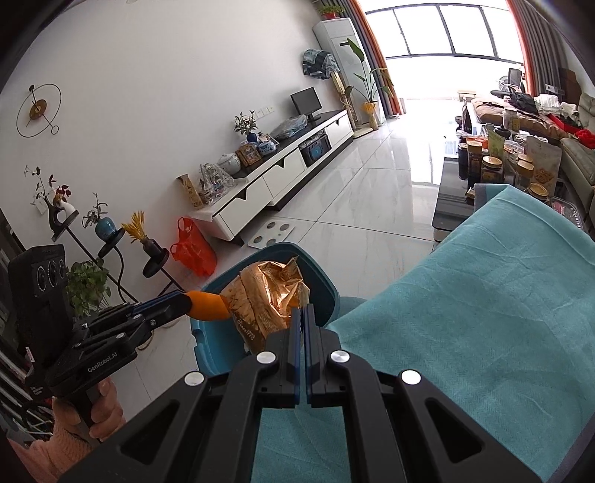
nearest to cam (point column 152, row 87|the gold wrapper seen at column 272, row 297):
The gold wrapper seen at column 272, row 297
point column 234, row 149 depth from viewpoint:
171.5 centimeters
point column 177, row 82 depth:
116.6 centimeters
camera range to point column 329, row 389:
6.6 centimeters
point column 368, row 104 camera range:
234.2 centimeters
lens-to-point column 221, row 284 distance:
35.7 centimeters
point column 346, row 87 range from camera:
223.2 centimeters
